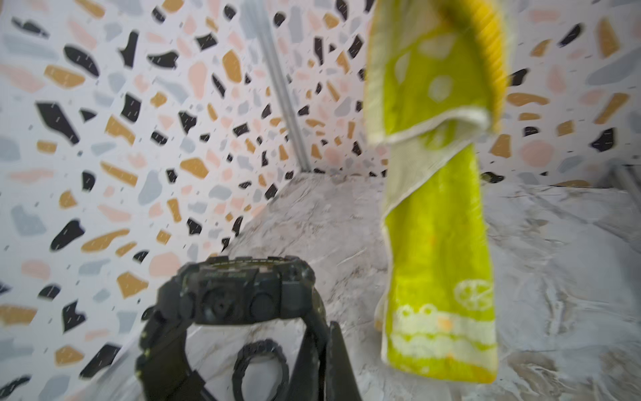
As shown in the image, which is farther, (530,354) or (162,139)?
(162,139)

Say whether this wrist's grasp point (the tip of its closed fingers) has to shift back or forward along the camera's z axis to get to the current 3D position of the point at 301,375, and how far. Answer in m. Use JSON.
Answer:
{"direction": "back", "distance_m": 0.029}

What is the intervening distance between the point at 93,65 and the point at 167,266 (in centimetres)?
35.7

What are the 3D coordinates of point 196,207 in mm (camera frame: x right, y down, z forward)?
(-281, -2, 524)

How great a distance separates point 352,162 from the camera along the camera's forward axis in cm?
71.9

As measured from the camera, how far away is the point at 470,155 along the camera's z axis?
16.0 cm

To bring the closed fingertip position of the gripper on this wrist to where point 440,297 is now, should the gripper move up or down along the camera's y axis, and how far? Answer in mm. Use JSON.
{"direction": "down", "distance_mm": 24}

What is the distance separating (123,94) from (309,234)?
42.4 centimetres

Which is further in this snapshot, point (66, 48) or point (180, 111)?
point (180, 111)

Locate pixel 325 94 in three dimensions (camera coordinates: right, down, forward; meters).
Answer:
(0.024, -0.303, 0.636)

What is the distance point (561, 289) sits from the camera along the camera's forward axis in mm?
301

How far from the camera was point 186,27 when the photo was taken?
1.518 ft

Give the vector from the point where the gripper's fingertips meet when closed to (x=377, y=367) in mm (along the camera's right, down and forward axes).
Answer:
(78, 141, 193)

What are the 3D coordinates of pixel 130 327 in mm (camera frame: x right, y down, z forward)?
(-365, 217, 439)

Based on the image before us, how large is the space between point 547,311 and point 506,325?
55 mm

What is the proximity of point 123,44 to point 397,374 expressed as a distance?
638mm

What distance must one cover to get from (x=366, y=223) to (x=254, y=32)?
1.785 feet

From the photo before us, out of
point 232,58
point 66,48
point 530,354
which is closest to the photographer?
point 530,354

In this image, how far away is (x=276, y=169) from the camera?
72.0 centimetres

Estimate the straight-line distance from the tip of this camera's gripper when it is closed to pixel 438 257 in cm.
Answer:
14.2

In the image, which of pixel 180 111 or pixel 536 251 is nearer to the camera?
pixel 536 251

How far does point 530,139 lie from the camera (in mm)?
474

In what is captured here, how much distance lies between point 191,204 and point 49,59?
0.946 ft

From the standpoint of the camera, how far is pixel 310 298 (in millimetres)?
77

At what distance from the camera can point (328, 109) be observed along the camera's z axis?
0.655 metres

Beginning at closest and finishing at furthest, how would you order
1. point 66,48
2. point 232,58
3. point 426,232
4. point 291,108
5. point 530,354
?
point 426,232 < point 530,354 < point 66,48 < point 232,58 < point 291,108

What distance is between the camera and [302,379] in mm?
65
